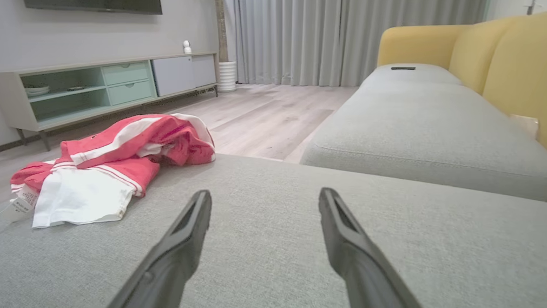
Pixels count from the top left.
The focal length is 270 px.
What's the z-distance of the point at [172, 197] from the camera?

36.2 centimeters

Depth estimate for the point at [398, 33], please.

261.7 centimeters

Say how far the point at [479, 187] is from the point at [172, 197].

58.9 centimeters

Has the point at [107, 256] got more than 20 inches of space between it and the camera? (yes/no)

No

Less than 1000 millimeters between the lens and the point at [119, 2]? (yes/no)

No

